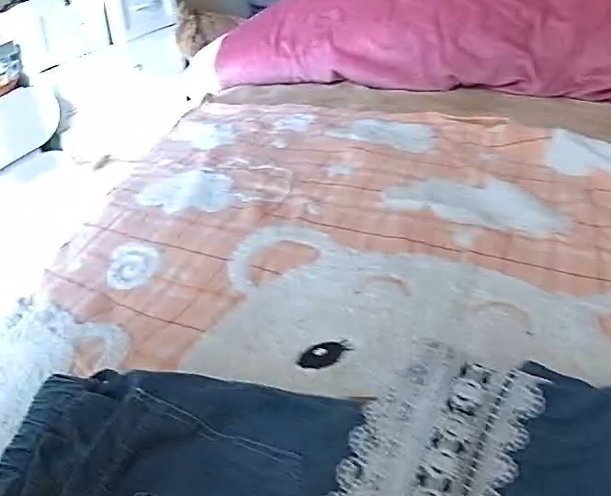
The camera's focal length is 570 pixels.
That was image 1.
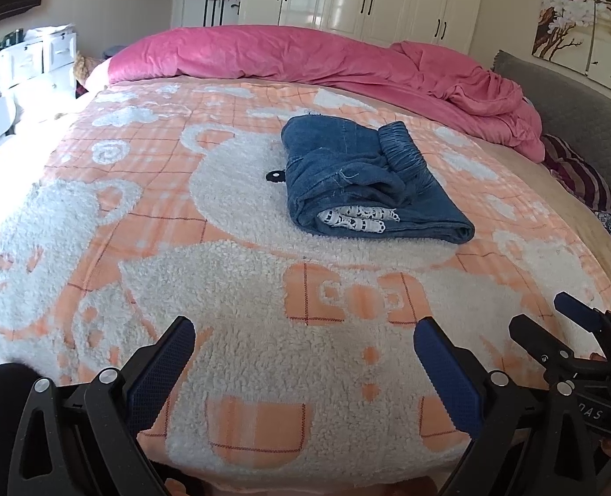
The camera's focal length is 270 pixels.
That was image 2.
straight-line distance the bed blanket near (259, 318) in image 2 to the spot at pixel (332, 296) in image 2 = 0.05 meters.
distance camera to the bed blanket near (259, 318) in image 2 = 0.16 meters.
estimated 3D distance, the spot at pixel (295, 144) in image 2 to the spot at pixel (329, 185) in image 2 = 0.08 meters.
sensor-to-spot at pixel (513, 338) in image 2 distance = 0.13 meters.
